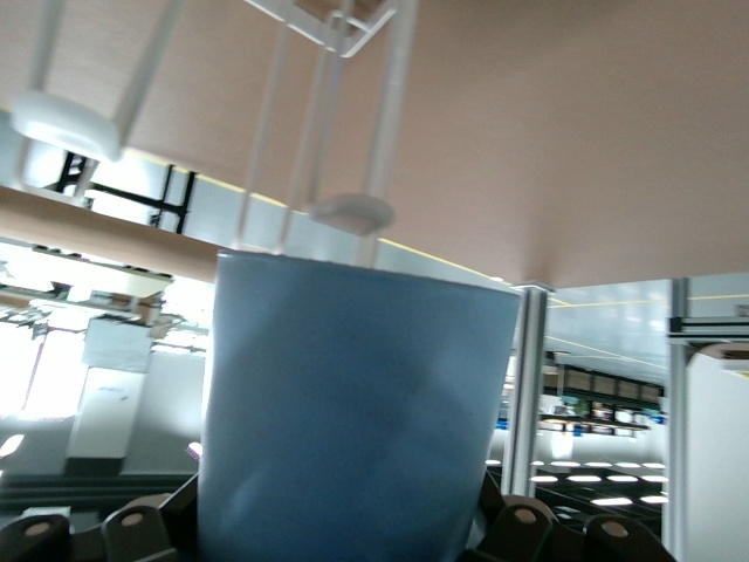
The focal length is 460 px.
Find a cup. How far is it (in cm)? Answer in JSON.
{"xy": [352, 410], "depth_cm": 8.8}
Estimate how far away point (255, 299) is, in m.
0.089
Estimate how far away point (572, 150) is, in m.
0.353
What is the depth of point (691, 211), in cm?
42.2
